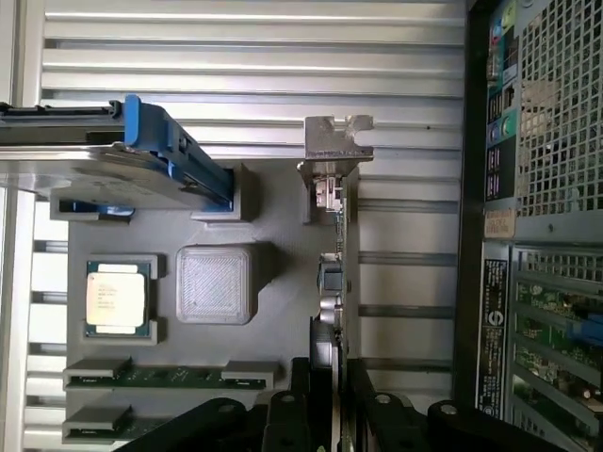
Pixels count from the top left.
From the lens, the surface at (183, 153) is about fifteen centimetres away.
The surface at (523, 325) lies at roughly twenty-four centimetres from the camera.
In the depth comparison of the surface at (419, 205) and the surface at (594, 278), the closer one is the surface at (594, 278).
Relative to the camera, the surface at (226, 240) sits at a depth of twenty-eight centimetres.
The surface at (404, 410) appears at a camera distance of ten centimetres.
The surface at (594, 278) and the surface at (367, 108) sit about eighteen centimetres from each other.
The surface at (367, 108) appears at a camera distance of twenty-eight centimetres.
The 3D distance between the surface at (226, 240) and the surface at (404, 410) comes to twenty centimetres.
